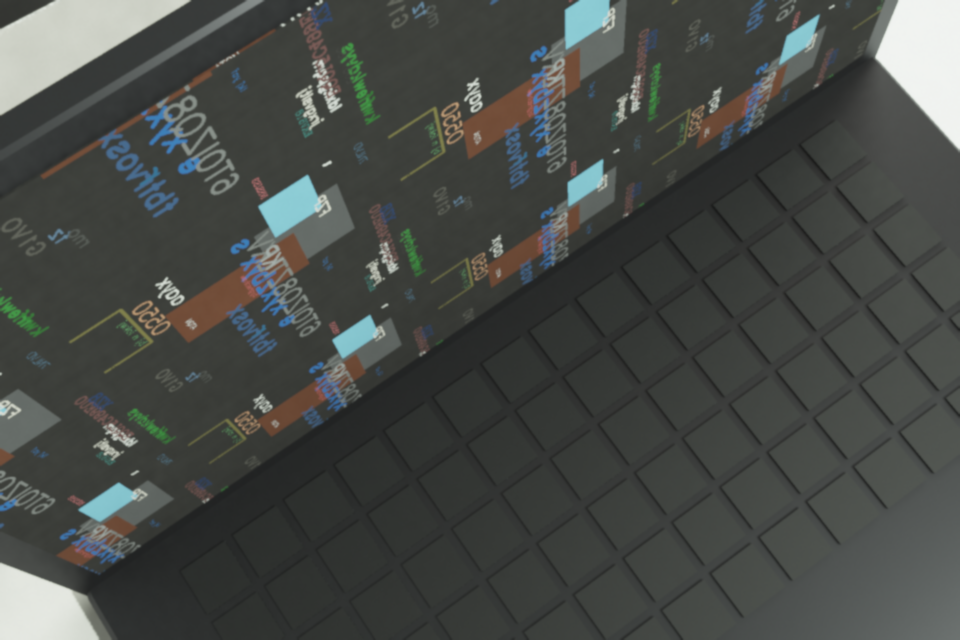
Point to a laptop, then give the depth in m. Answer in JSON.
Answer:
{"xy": [485, 325], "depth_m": 0.384}

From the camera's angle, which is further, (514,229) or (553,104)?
(514,229)

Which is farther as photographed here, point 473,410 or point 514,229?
point 473,410

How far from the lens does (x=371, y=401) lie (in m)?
0.377

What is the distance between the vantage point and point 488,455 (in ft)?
1.216

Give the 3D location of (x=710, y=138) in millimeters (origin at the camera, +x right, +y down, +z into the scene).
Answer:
(74, -58, 376)

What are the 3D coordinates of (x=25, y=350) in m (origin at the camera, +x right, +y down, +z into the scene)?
(-0.093, 0.006, 0.238)

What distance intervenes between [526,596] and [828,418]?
0.365ft

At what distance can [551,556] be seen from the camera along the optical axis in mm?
361

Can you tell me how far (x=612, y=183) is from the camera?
356mm

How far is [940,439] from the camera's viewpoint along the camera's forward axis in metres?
0.370

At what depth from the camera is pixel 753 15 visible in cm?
32.2

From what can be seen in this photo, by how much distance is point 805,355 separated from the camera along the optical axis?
1.241 ft

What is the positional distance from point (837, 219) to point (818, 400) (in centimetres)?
6.3

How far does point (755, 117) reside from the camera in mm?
385

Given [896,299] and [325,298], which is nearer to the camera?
[325,298]

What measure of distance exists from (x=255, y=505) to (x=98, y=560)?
0.049 m

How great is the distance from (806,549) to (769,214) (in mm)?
111
